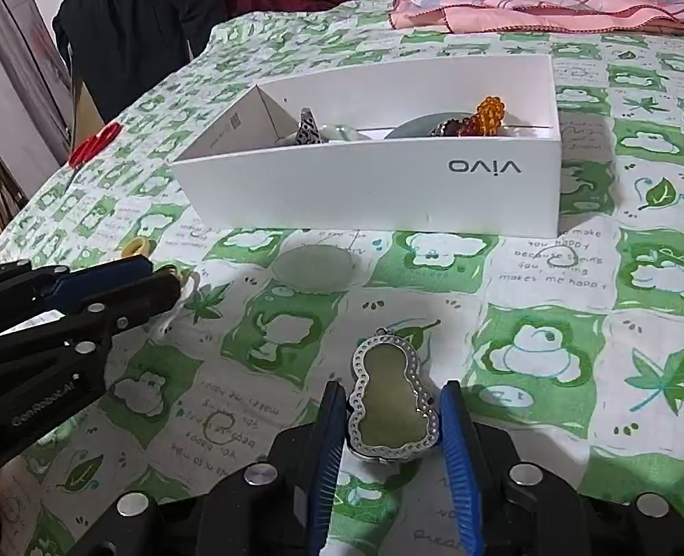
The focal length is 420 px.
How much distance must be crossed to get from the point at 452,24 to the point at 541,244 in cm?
29.8

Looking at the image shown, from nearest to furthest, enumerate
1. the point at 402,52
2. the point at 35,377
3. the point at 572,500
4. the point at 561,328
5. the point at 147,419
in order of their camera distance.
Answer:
the point at 572,500
the point at 35,377
the point at 561,328
the point at 147,419
the point at 402,52

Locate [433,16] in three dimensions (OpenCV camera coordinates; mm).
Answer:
(86, -270, 367)

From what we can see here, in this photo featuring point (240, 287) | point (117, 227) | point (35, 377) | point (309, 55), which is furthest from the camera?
point (309, 55)

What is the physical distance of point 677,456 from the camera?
0.273 feet

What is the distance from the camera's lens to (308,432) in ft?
0.301

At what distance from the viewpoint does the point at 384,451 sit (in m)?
0.112

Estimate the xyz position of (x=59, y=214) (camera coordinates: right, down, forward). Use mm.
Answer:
(-285, -64, 351)

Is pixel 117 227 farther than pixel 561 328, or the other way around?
pixel 117 227

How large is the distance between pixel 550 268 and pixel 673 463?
83mm

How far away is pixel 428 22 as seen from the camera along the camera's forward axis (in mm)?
374

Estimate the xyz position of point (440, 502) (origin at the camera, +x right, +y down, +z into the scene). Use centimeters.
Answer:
(2.6, 6.2, 10.3)

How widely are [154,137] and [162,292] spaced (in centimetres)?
28.5

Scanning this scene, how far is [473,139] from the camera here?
135 mm

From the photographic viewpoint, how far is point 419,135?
22.2 cm

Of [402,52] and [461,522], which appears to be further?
[402,52]

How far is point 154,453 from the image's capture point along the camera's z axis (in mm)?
140

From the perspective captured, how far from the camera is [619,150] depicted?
17.5 cm

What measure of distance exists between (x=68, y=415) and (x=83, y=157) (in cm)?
47.8

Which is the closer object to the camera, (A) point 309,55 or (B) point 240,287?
(B) point 240,287

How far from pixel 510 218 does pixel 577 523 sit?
0.123 m

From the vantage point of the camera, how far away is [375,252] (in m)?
0.177

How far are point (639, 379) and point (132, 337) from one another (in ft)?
0.700
